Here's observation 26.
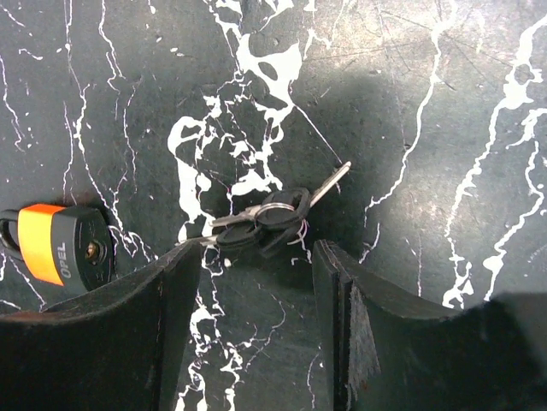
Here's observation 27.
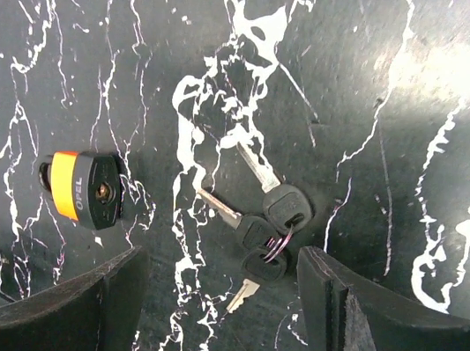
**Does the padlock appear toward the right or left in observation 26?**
Left.

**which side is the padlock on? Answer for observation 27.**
Left.

